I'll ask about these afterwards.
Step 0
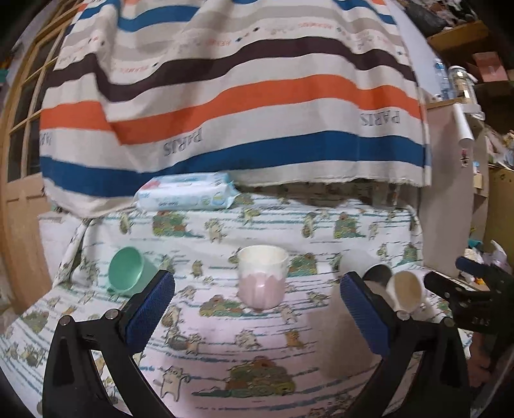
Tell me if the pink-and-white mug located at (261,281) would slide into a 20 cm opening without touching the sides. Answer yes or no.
Yes

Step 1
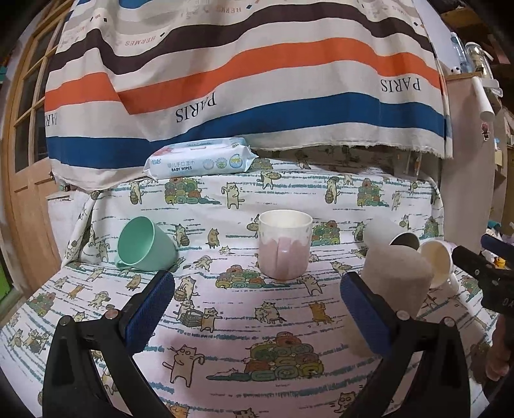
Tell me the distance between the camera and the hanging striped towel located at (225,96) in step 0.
Roughly 38.7 cm

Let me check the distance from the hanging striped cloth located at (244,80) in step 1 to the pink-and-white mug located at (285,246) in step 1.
Roughly 34.0 cm

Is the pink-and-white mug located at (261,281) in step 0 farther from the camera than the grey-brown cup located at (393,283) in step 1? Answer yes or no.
Yes

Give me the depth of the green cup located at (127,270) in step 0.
Roughly 31.7 cm

